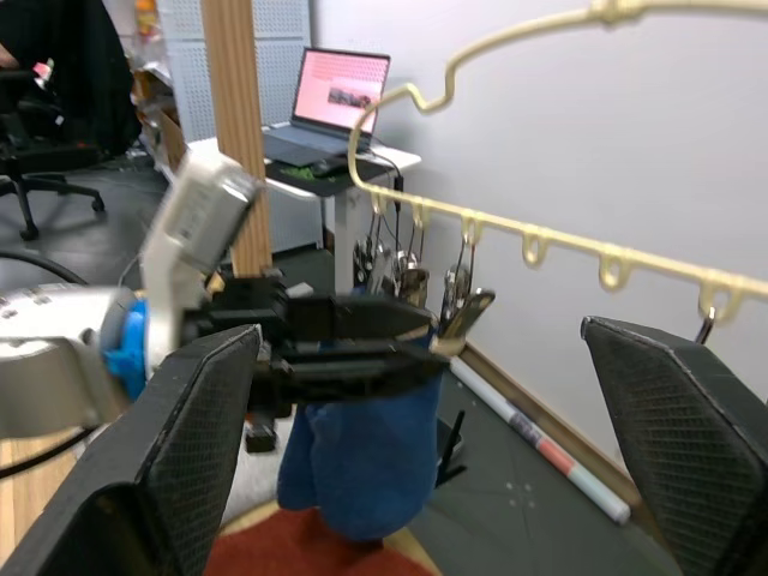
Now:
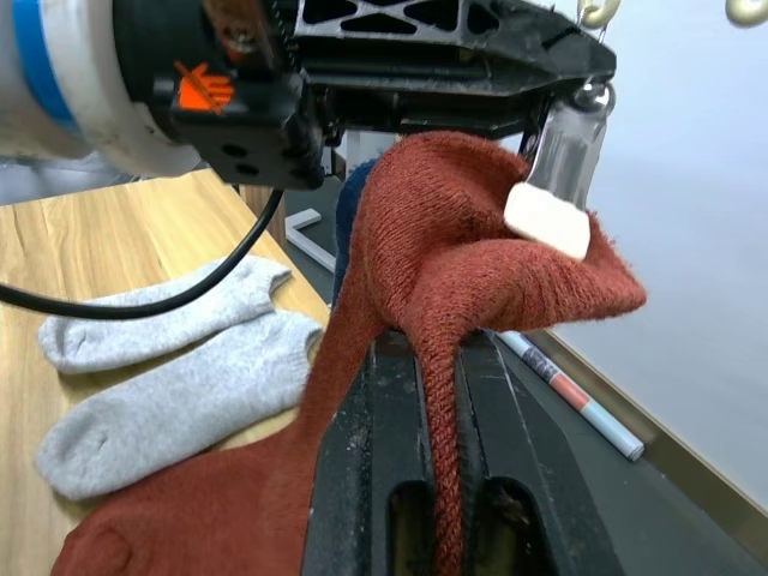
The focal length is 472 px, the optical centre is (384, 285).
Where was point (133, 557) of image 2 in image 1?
out of view
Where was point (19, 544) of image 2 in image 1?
out of view
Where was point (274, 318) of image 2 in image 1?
hidden
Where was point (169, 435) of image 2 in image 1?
hidden
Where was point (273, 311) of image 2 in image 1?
hidden
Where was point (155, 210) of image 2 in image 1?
hidden
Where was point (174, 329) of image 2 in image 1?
hidden
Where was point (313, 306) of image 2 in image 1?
hidden
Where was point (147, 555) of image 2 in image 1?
out of view
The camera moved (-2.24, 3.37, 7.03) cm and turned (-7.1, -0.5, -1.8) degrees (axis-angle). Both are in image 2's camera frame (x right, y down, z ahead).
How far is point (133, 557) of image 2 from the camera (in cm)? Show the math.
Match in image 1: out of view, so can't triangulate
Depth ≈ 21.9 cm
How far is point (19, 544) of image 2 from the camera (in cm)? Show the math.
Match in image 1: out of view, so can't triangulate
Depth ≈ 23.1 cm
